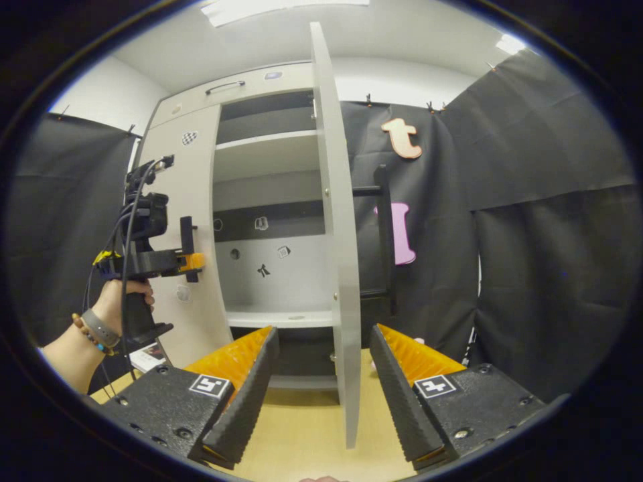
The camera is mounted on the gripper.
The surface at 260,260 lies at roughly 0.699 m from the camera.
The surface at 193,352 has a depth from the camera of 0.419 m.
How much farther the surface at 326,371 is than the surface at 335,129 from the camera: 0.382 m.
